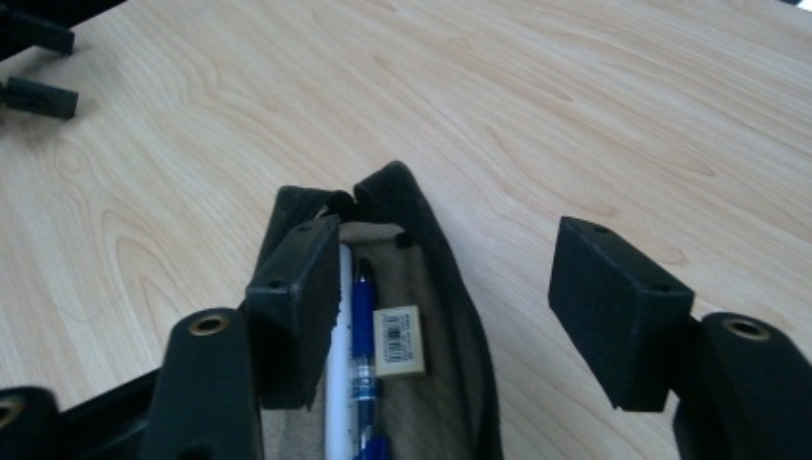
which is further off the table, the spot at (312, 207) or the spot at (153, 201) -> The spot at (312, 207).
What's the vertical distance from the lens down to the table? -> Roughly 208 mm.
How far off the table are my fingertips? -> Roughly 109 mm.
